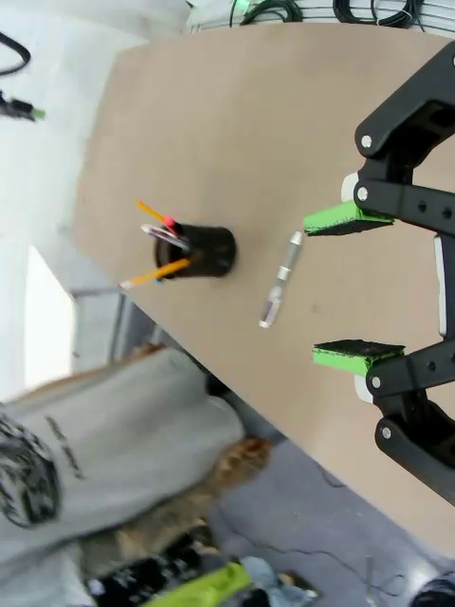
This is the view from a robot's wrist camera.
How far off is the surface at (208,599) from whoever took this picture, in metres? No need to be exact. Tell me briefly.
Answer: Maybe 1.5 metres.
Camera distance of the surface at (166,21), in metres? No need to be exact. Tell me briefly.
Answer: Roughly 1.5 metres from the viewpoint.
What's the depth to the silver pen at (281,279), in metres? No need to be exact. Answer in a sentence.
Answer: Its depth is about 0.5 metres.
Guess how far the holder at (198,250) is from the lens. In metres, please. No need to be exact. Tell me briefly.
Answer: Close to 0.5 metres.
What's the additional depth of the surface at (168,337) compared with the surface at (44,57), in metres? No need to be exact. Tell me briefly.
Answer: 0.9 metres farther.
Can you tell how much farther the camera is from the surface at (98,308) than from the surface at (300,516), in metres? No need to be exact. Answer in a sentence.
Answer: I'd say 0.8 metres.
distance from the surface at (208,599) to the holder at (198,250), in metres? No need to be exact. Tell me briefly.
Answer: Around 2.1 metres, point to point.
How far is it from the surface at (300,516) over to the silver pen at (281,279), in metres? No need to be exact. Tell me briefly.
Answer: Around 1.5 metres, point to point.
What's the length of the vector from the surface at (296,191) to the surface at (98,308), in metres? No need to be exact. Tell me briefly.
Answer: approx 2.2 metres
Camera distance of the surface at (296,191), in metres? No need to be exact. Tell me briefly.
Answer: Around 0.4 metres.
